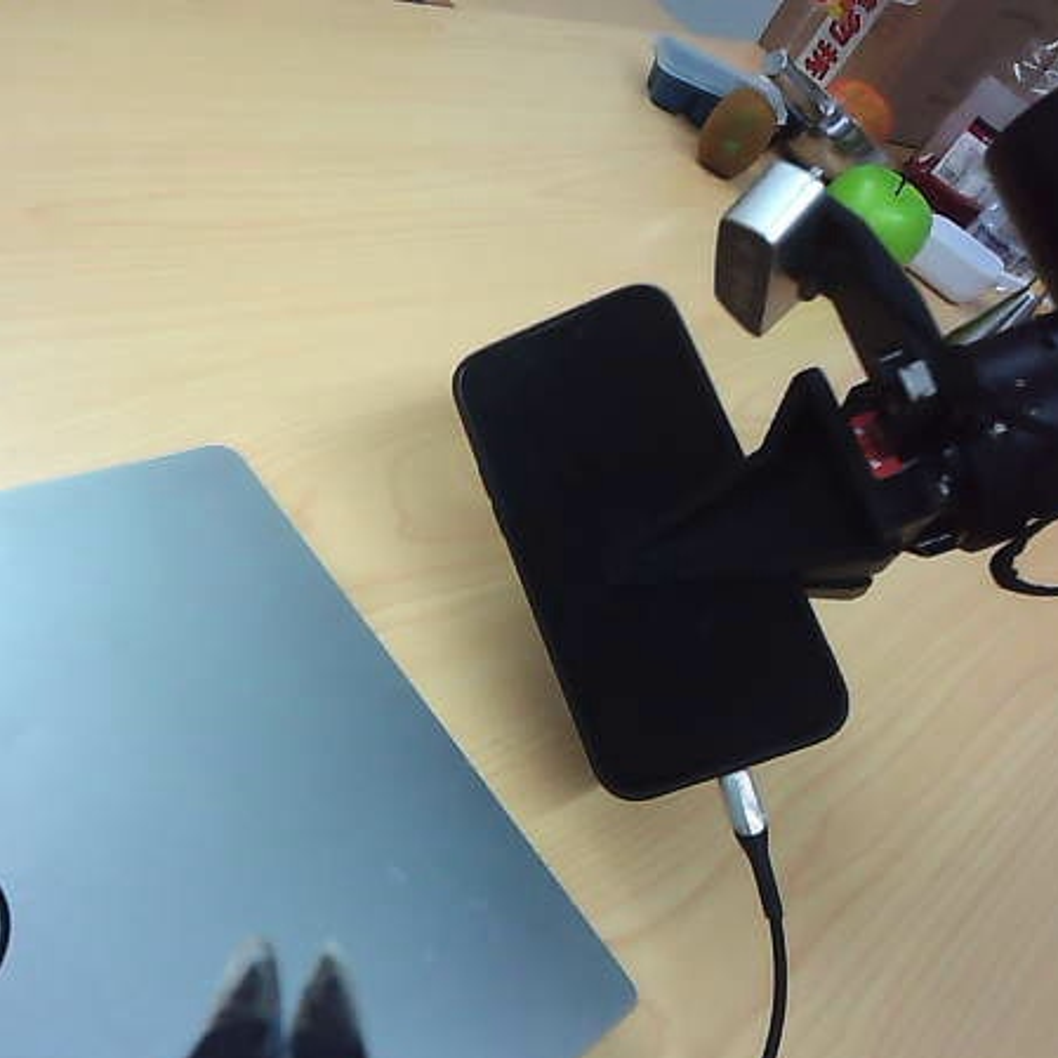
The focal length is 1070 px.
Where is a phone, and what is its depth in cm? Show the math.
Location: (597, 425)
Edges: (555, 318), (735, 769)
Size in pixels = √((735 − 555)² + (769 − 318)²) = 486 px
Real size ≈ 16.3 cm
Depth = focal length × real size ÷ size in pixels = 1070 × 16.3 ÷ 486 = 35.9 cm
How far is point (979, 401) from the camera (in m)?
0.305
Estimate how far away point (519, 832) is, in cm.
32.8
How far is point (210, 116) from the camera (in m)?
0.568
